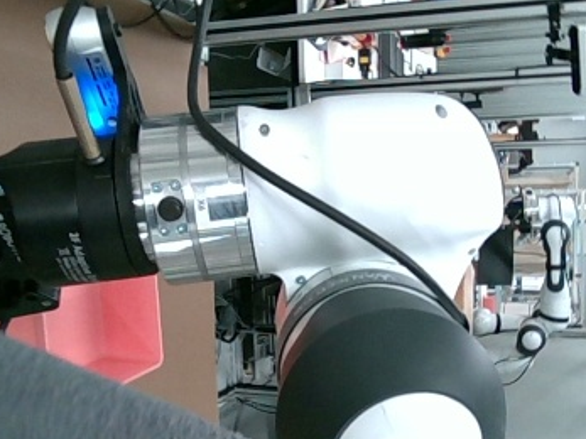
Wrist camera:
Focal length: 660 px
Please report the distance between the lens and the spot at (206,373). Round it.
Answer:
55 inches
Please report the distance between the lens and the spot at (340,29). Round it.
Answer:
52 inches
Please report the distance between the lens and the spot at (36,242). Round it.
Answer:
14 inches
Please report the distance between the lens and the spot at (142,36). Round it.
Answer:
47 inches
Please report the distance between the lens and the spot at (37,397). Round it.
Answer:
7 inches
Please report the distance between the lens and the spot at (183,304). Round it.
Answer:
52 inches
